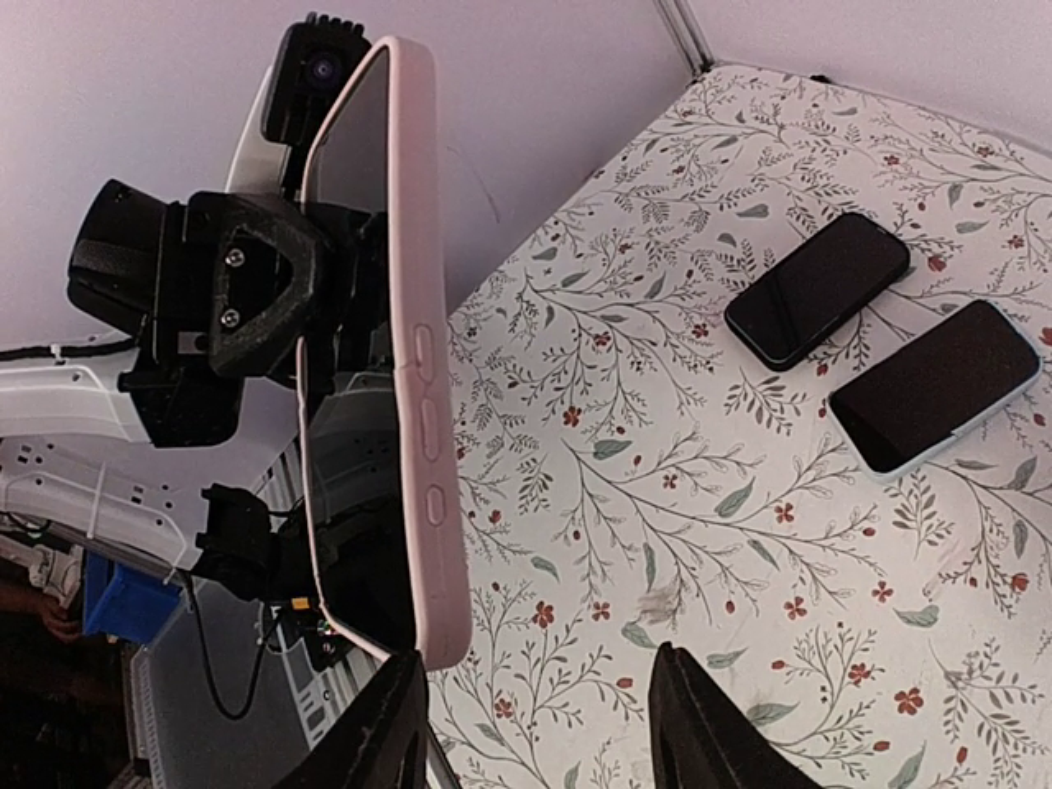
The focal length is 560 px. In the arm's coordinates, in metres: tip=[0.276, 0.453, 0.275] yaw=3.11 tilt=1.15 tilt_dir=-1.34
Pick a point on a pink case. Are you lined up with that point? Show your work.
Pink case: at (429, 484)
Where the gripper would land, going straight down: (770, 704)
Gap right in the image ≈ -0.008 m
Gap up in the image ≈ 0.033 m
Image right, in the arm's axes = (cos(yaw), sin(yaw)) = (cos(3.11), sin(3.11)) = (-1.000, 0.032)
Image up, in the arm's axes = (-sin(yaw), cos(yaw)) = (-0.032, -1.000)
Move = gap right · image right + gap up · image up = -0.008 · (-1.000, 0.032) + 0.033 · (-0.032, -1.000) = (0.007, -0.033) m
Target = tip + move = (0.276, 0.453) + (0.007, -0.033) = (0.283, 0.420) m
Distance to move = √(0.007² + (-0.033)²) = 0.034 m
Lined up (within 0.02 m)? 0.034 ≥ 0.02, so no
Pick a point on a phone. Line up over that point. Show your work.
Phone: at (786, 313)
Where the gripper would land, going straight down: (770, 704)
Gap right in the image ≈ 0.075 m
Gap up in the image ≈ 0.256 m
Image right, in the arm's axes = (cos(yaw), sin(yaw)) = (cos(3.11), sin(3.11)) = (-1.000, 0.032)
Image up, in the arm's axes = (-sin(yaw), cos(yaw)) = (-0.032, -1.000)
Move = gap right · image right + gap up · image up = 0.075 · (-1.000, 0.032) + 0.256 · (-0.032, -1.000) = (-0.083, -0.254) m
Target = tip + move = (0.276, 0.453) + (-0.083, -0.254) = (0.193, 0.199) m
Distance to move = √((-0.083)² + (-0.254)²) = 0.267 m
Lined up already (within 0.02 m)? 0.267 ≥ 0.02, so no
